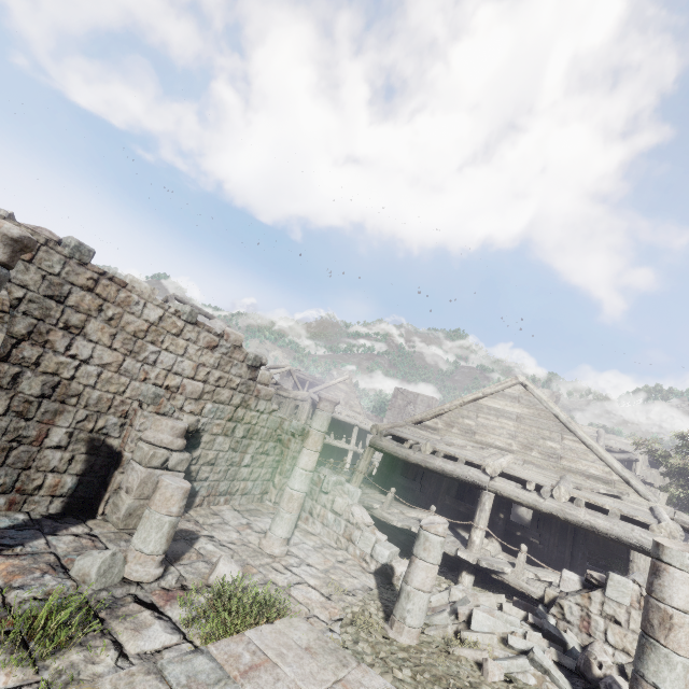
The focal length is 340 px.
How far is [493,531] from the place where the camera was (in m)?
11.7

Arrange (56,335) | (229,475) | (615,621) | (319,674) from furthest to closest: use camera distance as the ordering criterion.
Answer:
(229,475) → (615,621) → (56,335) → (319,674)

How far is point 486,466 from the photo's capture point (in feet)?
35.7

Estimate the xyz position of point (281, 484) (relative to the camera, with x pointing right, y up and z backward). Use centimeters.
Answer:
(-211, -471, -1155)

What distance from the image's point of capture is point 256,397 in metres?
10.4

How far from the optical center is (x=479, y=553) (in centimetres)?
1011

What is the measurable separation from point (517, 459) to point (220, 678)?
1159cm

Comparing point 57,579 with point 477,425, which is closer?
point 57,579

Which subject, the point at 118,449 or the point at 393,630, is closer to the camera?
the point at 393,630

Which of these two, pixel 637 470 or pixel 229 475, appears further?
pixel 637 470

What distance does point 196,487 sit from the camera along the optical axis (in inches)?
360

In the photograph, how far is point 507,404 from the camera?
13.6 m

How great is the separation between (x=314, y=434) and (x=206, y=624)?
438cm

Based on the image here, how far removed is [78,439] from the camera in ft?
22.2

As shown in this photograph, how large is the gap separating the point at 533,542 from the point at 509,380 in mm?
5642

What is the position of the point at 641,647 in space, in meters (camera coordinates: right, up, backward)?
(4.15, -4.24, -4.82)

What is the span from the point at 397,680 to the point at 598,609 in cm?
472

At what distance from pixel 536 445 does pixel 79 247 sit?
14529mm

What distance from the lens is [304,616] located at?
20.1 ft

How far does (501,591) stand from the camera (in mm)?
10352

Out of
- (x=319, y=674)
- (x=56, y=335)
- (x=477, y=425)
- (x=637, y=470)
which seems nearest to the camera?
(x=319, y=674)

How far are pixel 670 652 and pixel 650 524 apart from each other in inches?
215

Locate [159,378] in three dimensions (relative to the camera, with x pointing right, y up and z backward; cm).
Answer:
(-426, -78, -795)
